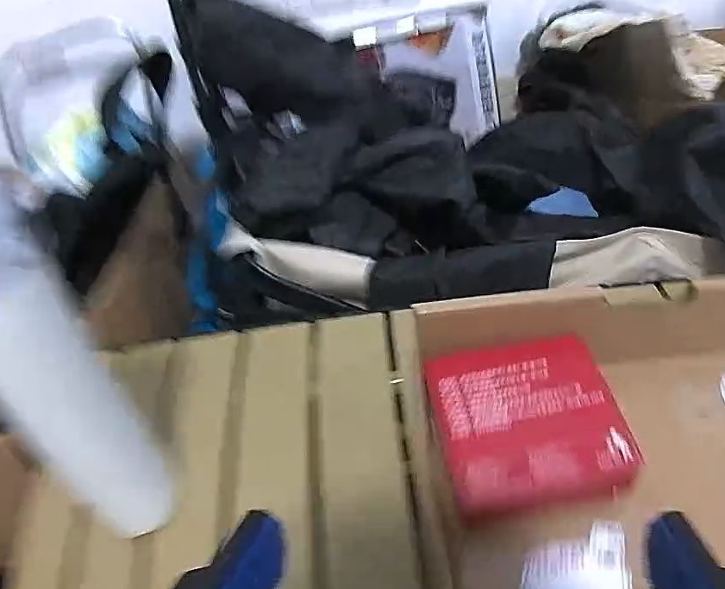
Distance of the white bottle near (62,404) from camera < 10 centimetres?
no
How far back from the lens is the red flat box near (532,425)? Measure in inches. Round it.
10 inches
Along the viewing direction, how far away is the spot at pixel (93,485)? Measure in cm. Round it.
25 centimetres
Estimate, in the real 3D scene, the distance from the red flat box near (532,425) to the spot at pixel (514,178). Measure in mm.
298 millimetres
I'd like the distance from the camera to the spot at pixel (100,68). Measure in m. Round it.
0.71 metres
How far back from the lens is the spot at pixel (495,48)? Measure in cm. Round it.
76 centimetres
